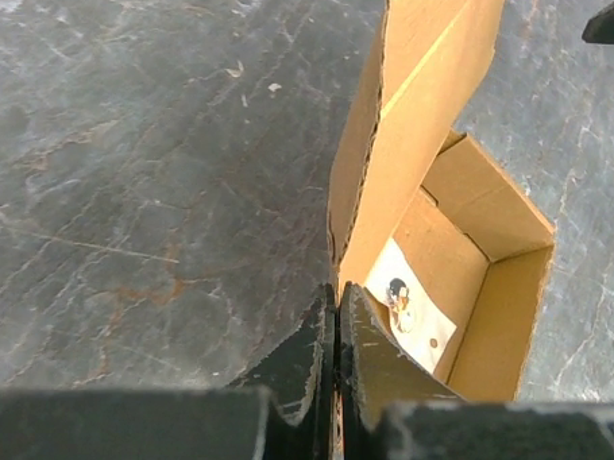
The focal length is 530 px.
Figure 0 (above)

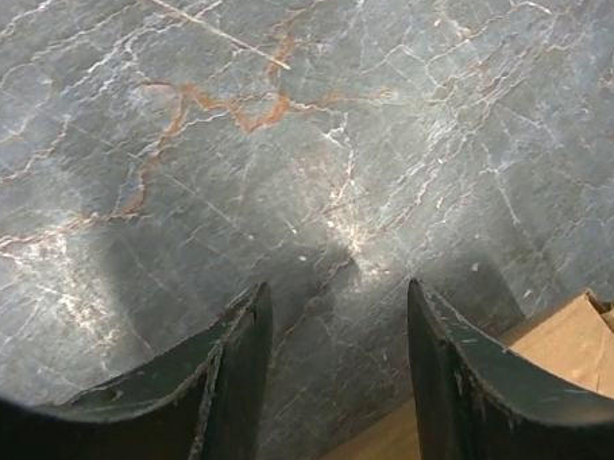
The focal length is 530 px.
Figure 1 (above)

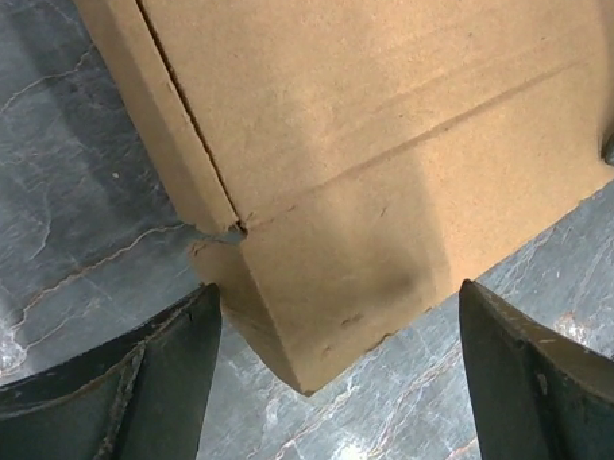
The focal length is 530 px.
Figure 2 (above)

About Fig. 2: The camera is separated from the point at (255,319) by 136 millimeters.
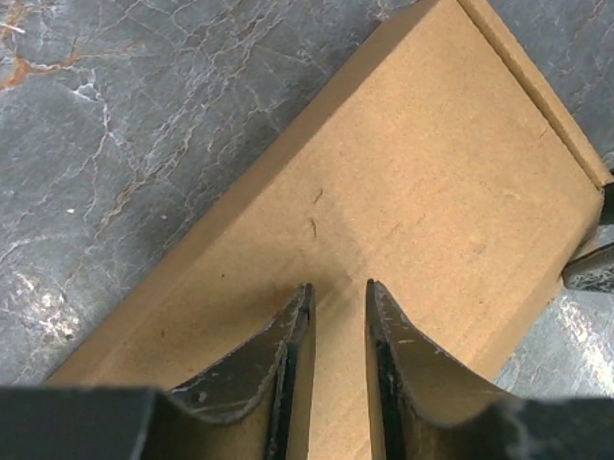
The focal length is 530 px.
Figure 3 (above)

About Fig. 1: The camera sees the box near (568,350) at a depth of 138 millimeters.
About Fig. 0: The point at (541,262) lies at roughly 321 millimeters from the camera.
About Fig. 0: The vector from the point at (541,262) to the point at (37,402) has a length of 331 millimeters.
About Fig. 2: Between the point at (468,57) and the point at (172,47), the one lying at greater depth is the point at (468,57).
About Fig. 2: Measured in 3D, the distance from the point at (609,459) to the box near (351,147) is 88 millimeters.
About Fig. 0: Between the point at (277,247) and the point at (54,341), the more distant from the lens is the point at (277,247).
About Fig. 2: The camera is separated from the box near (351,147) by 131 millimeters.
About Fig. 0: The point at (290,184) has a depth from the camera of 306 millimeters.
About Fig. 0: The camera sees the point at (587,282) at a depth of 409 millimeters.
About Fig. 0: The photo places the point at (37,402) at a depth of 35 millimeters.
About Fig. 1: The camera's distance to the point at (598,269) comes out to 198 millimeters.
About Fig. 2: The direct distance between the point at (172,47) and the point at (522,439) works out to 103 millimeters.
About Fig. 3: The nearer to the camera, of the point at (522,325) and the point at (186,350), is the point at (186,350).
